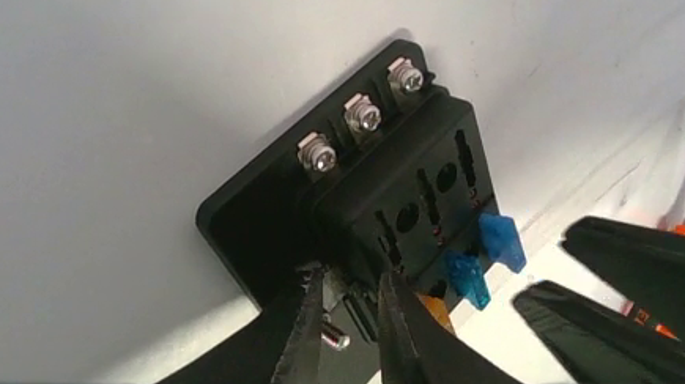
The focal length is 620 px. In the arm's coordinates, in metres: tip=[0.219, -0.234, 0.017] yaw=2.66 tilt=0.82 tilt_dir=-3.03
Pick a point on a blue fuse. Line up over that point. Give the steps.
Blue fuse: pixel (498, 230)
Where the gripper would land: (319, 273)
Error right in the picture ~ 0.050 m
Error up in the picture ~ 0.000 m
Picture right, in the arm's axes = (cos(yaw), sin(yaw)) = (cos(2.66), sin(2.66)) = (-0.886, 0.463)
Picture up, in the arm's axes = (-sin(yaw), cos(yaw)) = (-0.463, -0.886)
Move = error right * picture right + error up * picture up = 0.050 * (-0.886, 0.463) + 0.000 * (-0.463, -0.886) = (-0.044, 0.023) m
Target = tip + move = (0.219, -0.234) + (-0.044, 0.023) = (0.175, -0.211) m
Distance to move = sqrt((-0.044)**2 + 0.023**2) = 0.050 m
Already lined up (within 0.02 m)? 0.050 >= 0.02, so no
